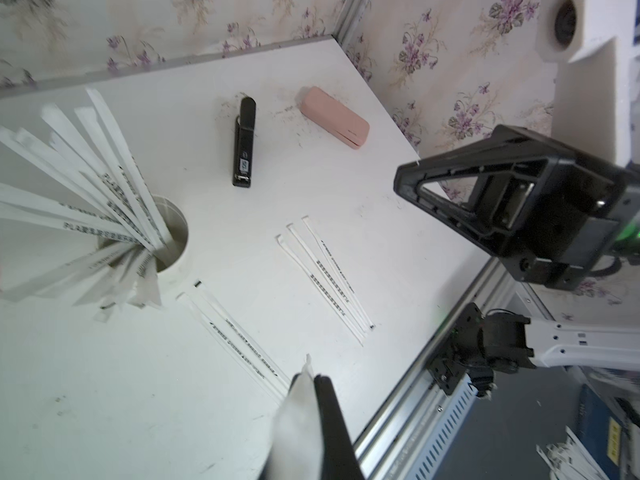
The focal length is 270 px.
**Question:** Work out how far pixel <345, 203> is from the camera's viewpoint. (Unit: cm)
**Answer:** 57.4

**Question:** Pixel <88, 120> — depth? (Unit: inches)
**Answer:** 9.4

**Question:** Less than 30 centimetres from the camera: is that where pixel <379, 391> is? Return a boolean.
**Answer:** false

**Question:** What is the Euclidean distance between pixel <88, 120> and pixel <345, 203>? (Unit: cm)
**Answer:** 42.5

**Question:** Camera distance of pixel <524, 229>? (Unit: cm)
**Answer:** 16.2

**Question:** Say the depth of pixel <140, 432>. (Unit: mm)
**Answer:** 335

